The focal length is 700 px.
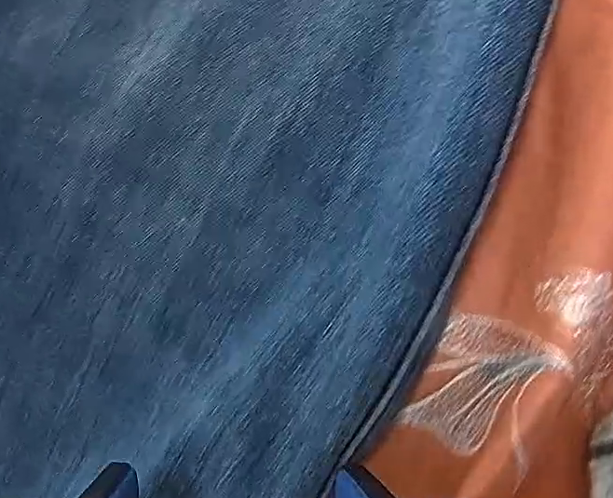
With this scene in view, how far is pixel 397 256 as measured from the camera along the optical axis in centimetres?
16.9

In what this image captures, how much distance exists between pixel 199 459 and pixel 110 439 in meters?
0.032

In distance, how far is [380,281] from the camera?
0.557ft

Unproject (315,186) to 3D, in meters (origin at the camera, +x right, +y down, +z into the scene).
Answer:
(0.003, -0.018, 0.199)

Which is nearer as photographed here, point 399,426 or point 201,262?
point 399,426

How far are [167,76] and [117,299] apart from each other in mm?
74

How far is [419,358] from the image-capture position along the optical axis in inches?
6.54

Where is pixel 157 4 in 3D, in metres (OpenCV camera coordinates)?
(-0.050, -0.086, 0.228)

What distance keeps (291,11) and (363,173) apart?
0.206 feet

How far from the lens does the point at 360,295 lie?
17.1cm

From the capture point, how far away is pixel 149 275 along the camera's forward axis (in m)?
0.207

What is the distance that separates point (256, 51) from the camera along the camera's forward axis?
21.4 cm

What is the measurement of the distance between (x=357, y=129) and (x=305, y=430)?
0.284 ft

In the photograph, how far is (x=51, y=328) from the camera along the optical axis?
208 mm

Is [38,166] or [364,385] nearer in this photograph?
[364,385]

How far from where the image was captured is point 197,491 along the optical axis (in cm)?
17.4

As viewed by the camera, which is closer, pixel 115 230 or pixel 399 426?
pixel 399 426

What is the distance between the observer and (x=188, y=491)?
0.175 meters

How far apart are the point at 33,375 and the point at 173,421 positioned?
54mm

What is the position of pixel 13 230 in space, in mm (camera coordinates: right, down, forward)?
(-95, -7, 212)

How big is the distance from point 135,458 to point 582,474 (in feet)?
0.401
